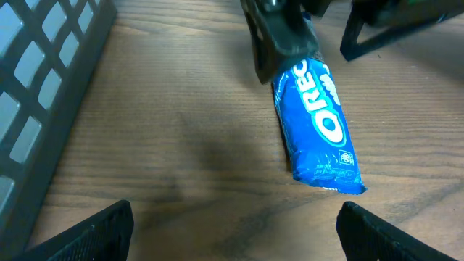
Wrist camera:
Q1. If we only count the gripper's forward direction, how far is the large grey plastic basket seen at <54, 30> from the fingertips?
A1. Estimated 8.8 centimeters.

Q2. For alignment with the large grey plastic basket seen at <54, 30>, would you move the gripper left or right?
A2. Should be left.

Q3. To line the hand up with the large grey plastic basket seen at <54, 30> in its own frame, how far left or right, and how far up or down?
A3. Go 11.2 centimeters left and 6.5 centimeters up.

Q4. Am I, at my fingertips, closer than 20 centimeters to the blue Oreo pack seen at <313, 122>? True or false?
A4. True.

